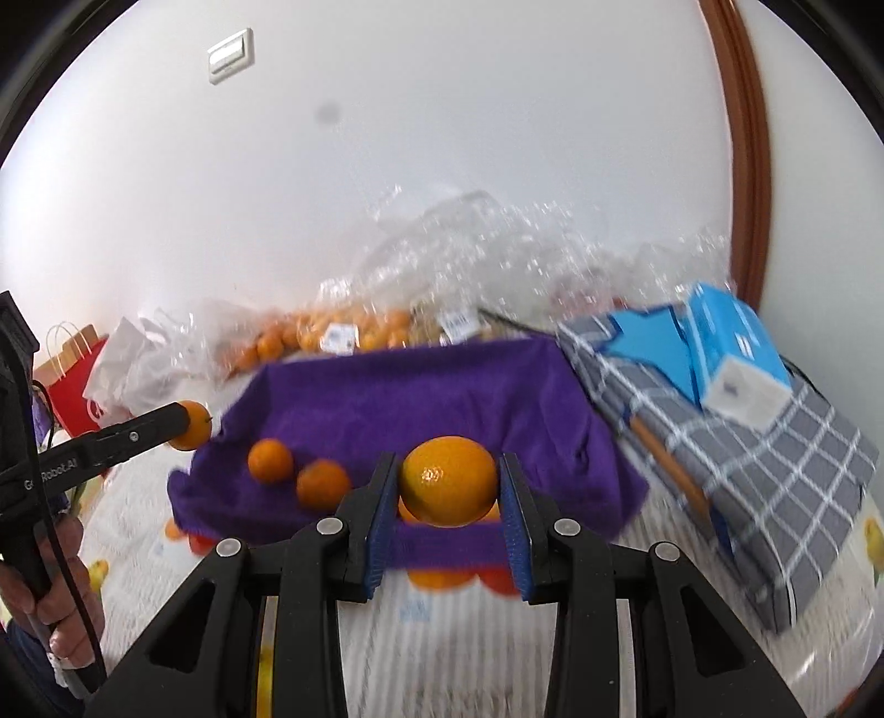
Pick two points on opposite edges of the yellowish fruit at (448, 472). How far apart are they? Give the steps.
Actual size: about 3.1 cm
Edges: (448, 436), (448, 527)
Apparent size = 527 - 436 = 91 px
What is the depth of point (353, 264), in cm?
47.0
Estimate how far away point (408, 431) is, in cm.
29.5
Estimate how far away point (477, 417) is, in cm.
29.3
